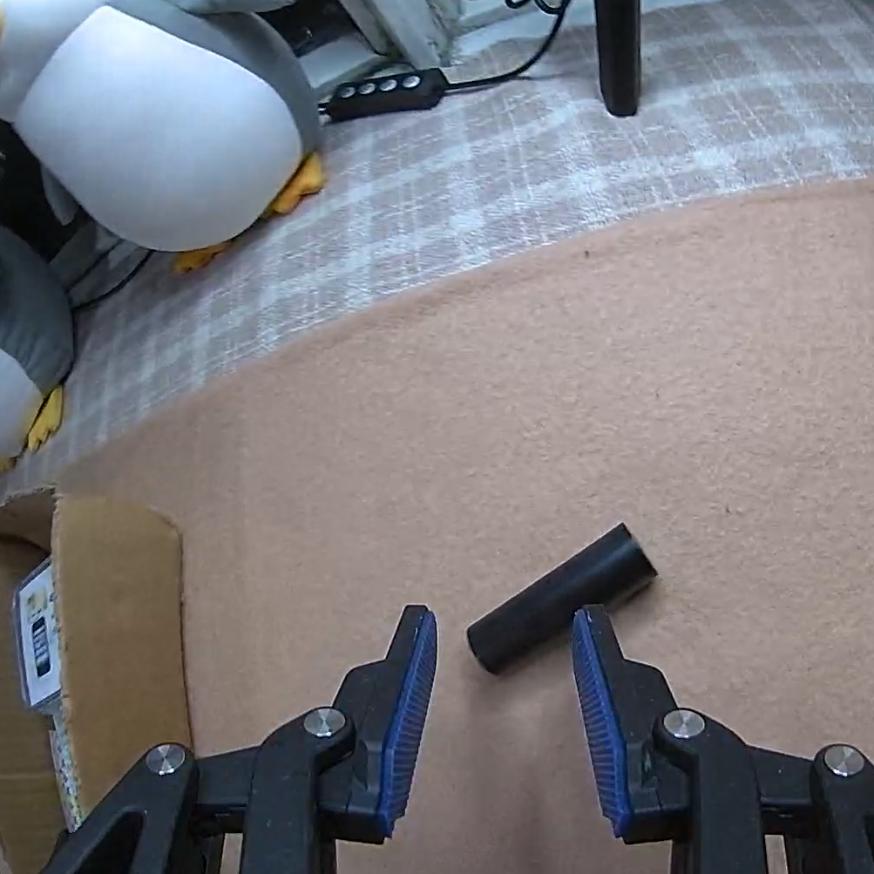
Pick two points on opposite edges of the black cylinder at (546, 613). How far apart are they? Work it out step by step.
True span ≈ 5.3 cm
Endpoints: (477, 660), (643, 548)
Span in pixels = sqrt((643 - 477)^2 + (660 - 548)^2) = 200 px
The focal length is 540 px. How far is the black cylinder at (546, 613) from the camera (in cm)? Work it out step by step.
Depth = focal length * true span / span in pixels = 540 * 5.3 / 200 = 14.3 cm
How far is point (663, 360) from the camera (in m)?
0.154
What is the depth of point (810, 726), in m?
0.121
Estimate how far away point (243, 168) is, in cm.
19.0
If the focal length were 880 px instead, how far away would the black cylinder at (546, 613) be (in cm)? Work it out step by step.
Depth = focal length * true span / span in pixels = 880 * 5.3 / 200 = 23.3 cm
